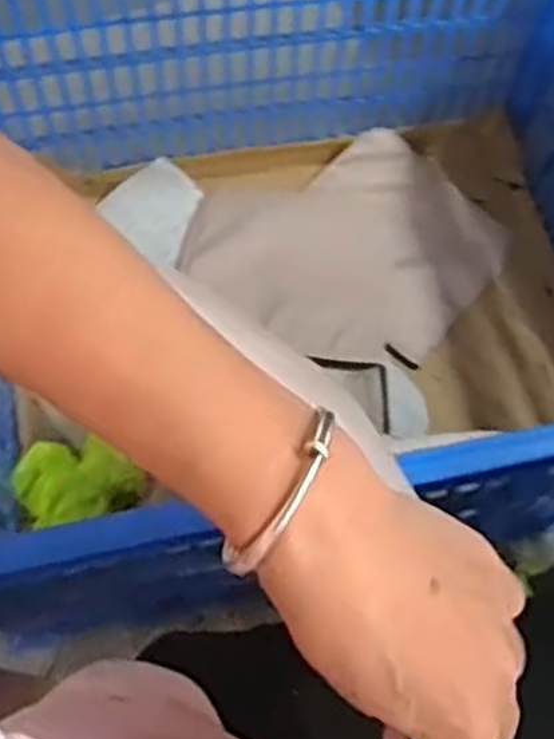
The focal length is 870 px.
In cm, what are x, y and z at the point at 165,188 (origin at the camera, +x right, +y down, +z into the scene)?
(-16.1, -26.1, 122.4)

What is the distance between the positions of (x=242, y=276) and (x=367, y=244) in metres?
0.179

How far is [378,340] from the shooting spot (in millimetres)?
1175

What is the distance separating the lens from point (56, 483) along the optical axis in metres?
1.043

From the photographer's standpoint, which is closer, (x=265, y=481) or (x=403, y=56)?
(x=265, y=481)

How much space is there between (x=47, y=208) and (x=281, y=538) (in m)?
0.133

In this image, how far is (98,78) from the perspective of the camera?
102.7cm

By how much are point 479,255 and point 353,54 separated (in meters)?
0.338

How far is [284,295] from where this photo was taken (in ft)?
3.911

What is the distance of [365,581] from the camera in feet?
1.004

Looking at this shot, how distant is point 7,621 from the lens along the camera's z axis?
0.873 m

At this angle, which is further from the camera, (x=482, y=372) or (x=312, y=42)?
(x=482, y=372)

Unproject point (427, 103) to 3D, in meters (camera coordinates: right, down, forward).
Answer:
(0.219, -0.382, 1.200)

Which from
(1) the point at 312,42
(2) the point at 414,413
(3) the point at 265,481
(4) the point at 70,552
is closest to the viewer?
(3) the point at 265,481

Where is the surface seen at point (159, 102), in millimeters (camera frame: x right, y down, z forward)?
(-154, -347, 1092)

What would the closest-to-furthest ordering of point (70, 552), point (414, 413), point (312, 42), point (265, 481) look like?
point (265, 481)
point (70, 552)
point (312, 42)
point (414, 413)

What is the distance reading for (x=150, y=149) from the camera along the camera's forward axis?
1183mm

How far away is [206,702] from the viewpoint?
51.0 centimetres

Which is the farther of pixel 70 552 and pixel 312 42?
pixel 312 42

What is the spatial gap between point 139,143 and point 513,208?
55.5cm

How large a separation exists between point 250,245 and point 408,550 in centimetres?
94.0

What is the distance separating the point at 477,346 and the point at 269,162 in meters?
0.394

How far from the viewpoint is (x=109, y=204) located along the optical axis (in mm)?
1206
